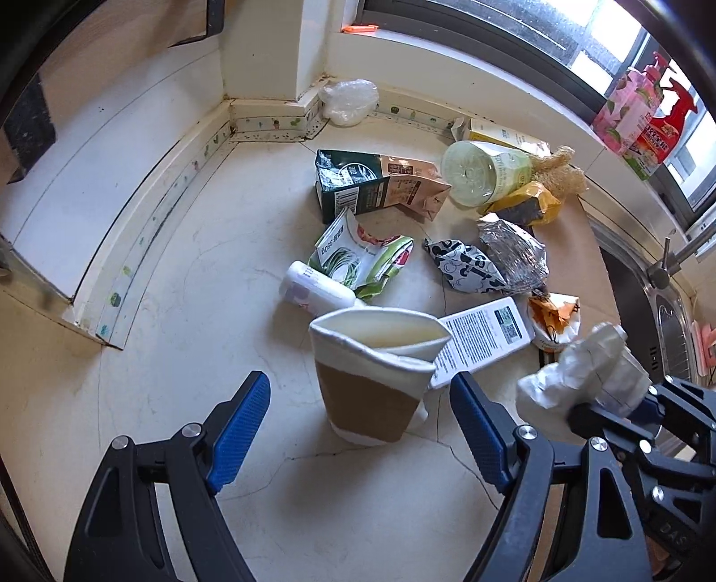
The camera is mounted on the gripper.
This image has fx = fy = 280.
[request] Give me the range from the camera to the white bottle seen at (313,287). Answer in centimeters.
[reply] Roughly 16.0 centimeters from the viewpoint.
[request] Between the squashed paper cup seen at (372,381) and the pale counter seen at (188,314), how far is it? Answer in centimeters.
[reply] Around 14.0 centimeters, point to point.
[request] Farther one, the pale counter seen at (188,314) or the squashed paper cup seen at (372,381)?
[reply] The pale counter, by depth.
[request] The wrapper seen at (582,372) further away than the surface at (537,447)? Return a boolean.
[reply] True
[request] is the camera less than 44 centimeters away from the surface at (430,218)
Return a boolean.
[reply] True
